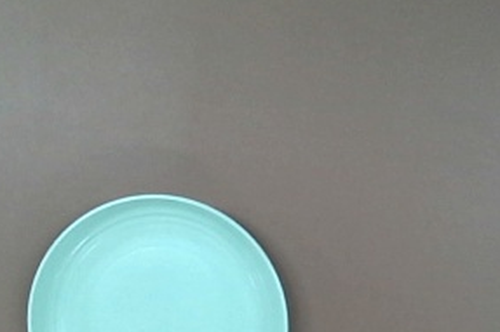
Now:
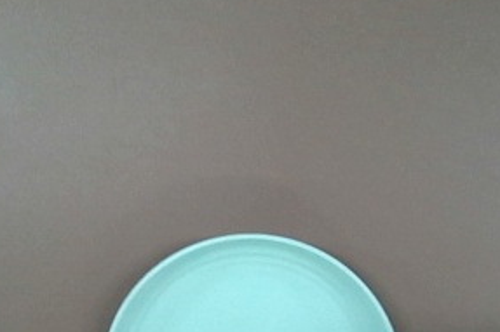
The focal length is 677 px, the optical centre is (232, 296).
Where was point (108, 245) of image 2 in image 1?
[39, 205]
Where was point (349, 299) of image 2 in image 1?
[243, 254]
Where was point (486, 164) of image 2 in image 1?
[367, 138]
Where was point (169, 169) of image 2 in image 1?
[92, 139]
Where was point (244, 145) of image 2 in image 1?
[157, 118]
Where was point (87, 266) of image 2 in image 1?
[21, 223]
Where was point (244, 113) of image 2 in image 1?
[157, 91]
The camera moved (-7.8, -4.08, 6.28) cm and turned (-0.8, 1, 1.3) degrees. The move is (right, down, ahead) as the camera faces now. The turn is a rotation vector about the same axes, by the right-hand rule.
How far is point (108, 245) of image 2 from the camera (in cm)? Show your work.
Same point in image 1: (39, 205)
Lens distortion: small
With the camera's turn undone = (39, 205) rotated by (0.8, -1, -1.3) degrees = (24, 199)
Parallax in x = 24 − 108 = -84 px
Pixels from centre = 24 − 232 = -208 px
Depth = (focal length × move right − pixels from centre × move ahead) / parallax = (677 × (-7.8) − (-208) × 6.28) / (-84) = (-5280.6 − (-1306.24)) / (-84) = -3974.36 / (-84) = 47.3 cm
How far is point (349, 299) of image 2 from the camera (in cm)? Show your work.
Same point in image 1: (243, 254)
Lens distortion: small
With the camera's turn undone = (243, 254) rotated by (0.8, -1, -1.3) degrees = (230, 244)
Parallax in x = 230 − 349 = -119 px
Pixels from centre = 230 − 232 = -2 px
Depth = (focal length × move right − pixels from centre × move ahead) / parallax = (677 × (-7.8) − (-2) × 6.28) / (-119) = (-5280.6 − (-12.56)) / (-119) = -5268.04 / (-119) = 44.3 cm
